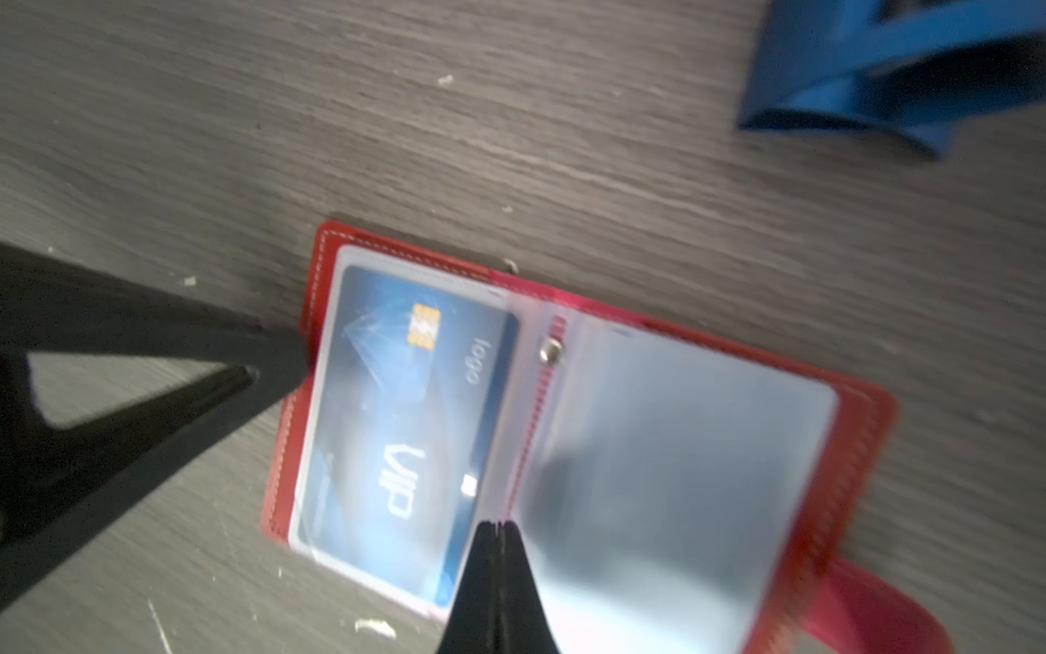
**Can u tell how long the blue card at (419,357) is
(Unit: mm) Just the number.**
90

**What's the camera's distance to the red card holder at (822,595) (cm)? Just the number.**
9.3

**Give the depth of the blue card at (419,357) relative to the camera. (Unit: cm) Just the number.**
10.7

